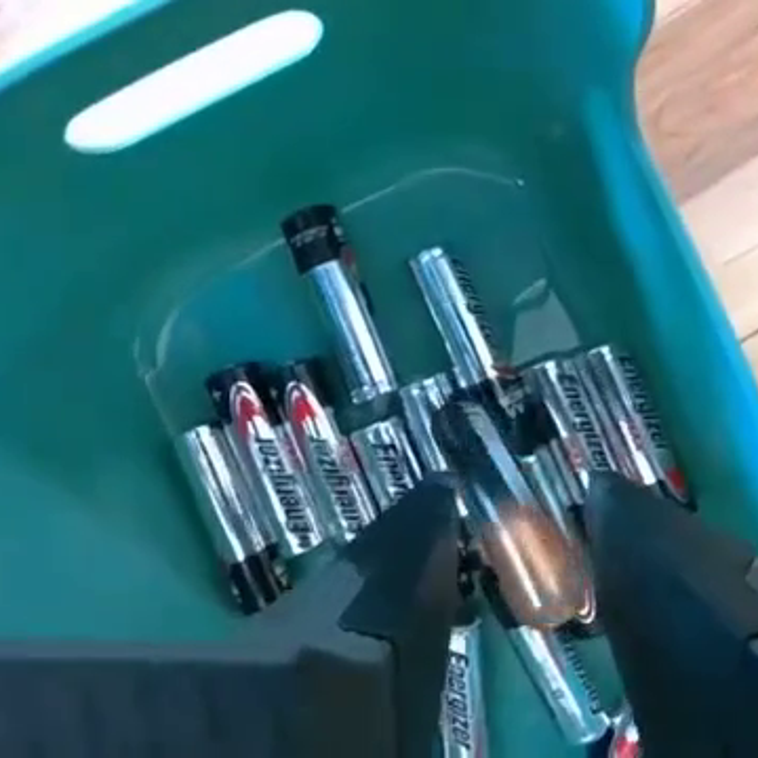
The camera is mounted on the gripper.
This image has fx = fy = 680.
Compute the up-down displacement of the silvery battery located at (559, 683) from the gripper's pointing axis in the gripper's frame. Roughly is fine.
down: 7 centimeters
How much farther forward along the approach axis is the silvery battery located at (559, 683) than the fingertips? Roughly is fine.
4 centimeters
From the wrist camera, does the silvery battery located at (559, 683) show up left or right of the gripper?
right
